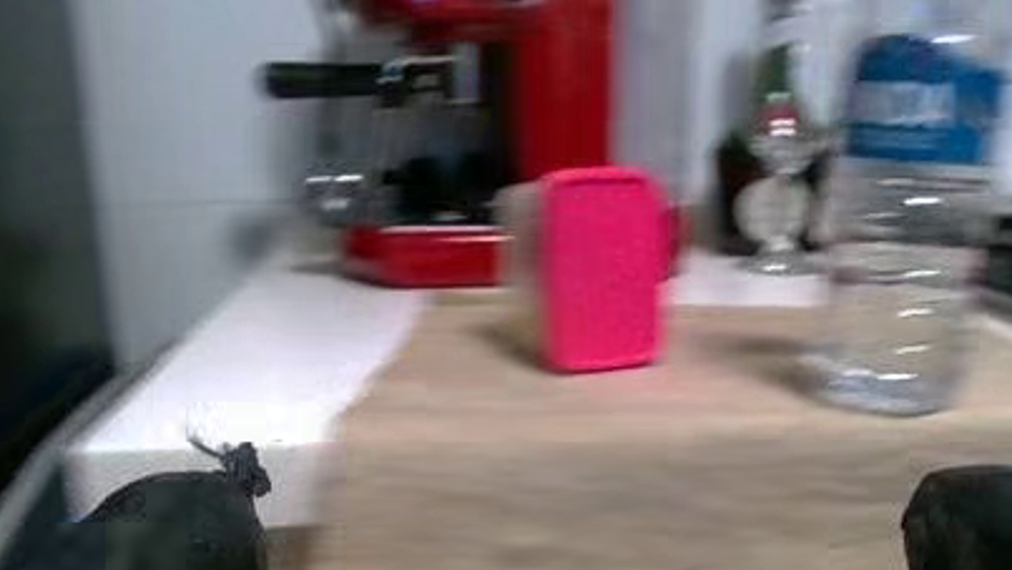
Input: What is the maximum extent of the pink box?
A) 9.0 cm B) 2.1 cm C) 18.7 cm D) 4.4 cm
Output: A
Input: Give me the width of the pink box, please.
A) 6.4 cm B) 4.3 cm C) 9.7 cm
Output: A
